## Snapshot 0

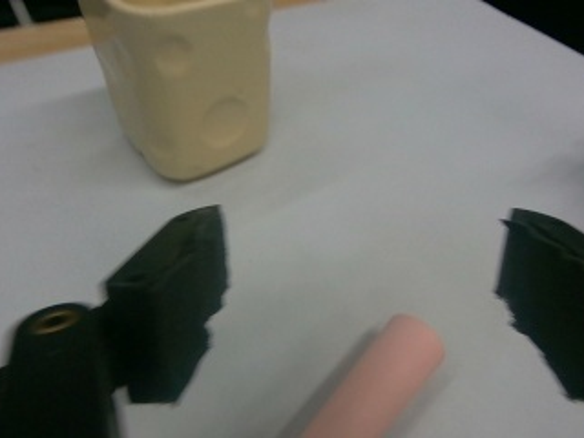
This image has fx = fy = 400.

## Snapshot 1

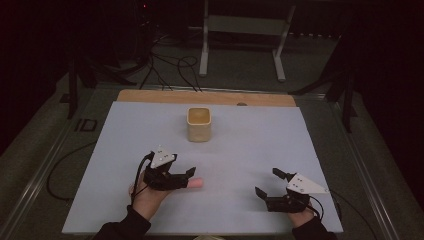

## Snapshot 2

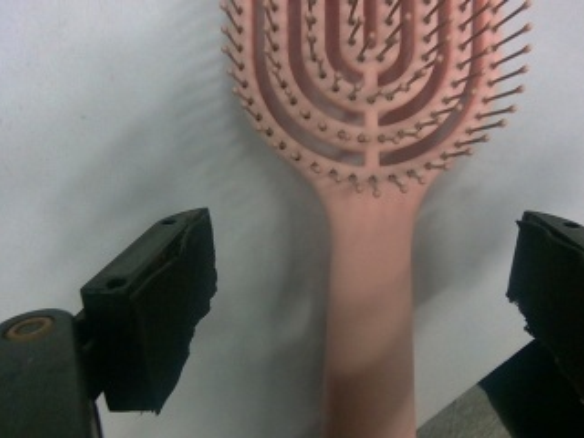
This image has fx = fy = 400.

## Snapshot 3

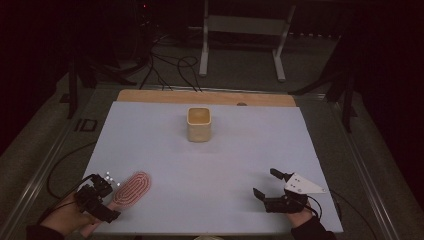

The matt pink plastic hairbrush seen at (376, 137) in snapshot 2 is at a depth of 100 mm.
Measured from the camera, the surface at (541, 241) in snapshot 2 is 80 mm away.
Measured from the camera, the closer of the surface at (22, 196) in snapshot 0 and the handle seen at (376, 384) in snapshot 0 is the handle seen at (376, 384) in snapshot 0.
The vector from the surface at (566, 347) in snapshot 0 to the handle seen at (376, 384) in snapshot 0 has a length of 102 mm.
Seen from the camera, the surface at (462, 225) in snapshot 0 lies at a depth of 253 mm.
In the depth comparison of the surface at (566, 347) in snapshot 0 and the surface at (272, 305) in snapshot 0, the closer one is the surface at (566, 347) in snapshot 0.
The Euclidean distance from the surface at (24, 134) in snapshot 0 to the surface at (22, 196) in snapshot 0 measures 60 mm.
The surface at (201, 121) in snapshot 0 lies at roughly 227 mm from the camera.
